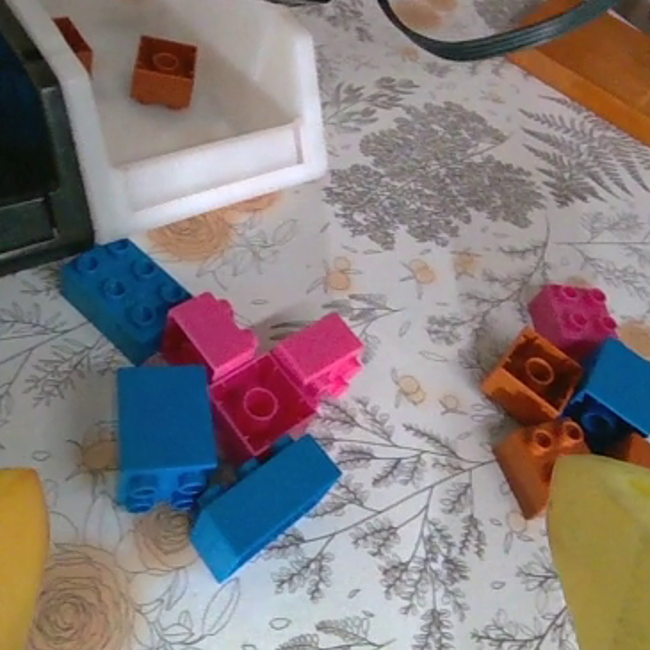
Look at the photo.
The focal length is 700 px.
If this photo were cropped to just its right half, would most of the white container near 157,166 survive the crop? -> no
Would turning the camera to the right make the orange brick near 529,455 drift toward the edge of the frame? -> no
If this photo were printed as a transparency, would the white container near 157,166 appear on the right or left when viewed face-down? -> right
